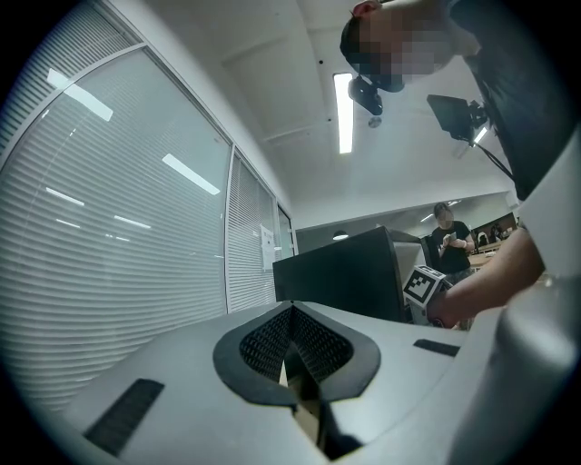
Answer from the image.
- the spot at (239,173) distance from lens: 1208 mm
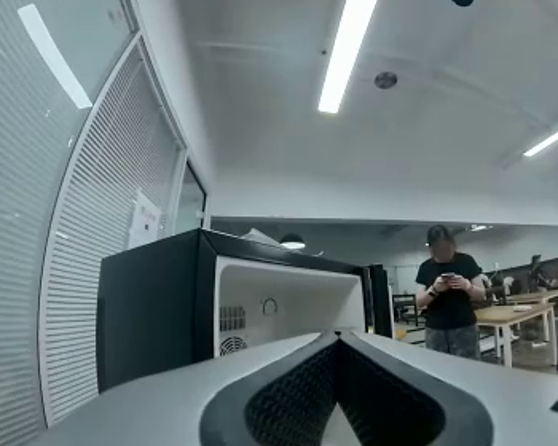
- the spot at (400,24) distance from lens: 1859 mm
